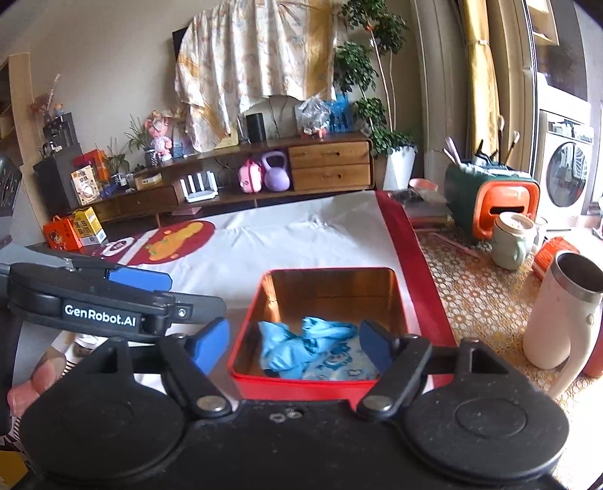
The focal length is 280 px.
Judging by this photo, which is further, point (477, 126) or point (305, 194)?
point (305, 194)

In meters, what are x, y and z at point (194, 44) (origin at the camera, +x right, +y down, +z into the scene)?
(-0.701, -1.462, 1.429)

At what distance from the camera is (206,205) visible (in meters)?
1.86

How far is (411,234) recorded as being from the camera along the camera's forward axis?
0.46m

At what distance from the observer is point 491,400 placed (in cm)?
5.2

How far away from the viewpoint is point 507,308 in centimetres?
32.9

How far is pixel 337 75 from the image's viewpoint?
4.846 ft

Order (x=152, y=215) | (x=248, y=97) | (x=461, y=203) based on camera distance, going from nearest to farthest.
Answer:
(x=461, y=203)
(x=248, y=97)
(x=152, y=215)

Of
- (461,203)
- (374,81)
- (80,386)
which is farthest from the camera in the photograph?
(374,81)

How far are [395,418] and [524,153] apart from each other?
68.88 inches

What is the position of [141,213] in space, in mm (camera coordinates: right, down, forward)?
(-1184, -330, 1911)

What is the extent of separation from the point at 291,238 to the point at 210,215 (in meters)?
1.57

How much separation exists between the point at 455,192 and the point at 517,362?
35.1 centimetres

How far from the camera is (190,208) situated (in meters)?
1.94

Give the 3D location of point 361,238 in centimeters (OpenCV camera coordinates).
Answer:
(12.7, -3.4, 53.5)

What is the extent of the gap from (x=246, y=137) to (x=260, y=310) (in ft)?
5.91

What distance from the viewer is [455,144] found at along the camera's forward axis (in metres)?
1.40

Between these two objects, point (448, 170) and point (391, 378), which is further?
point (448, 170)

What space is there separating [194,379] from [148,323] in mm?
61

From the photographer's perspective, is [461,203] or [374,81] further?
[374,81]

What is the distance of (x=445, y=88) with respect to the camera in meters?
1.24

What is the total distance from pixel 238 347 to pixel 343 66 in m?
1.71

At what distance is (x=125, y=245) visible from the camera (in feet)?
2.25
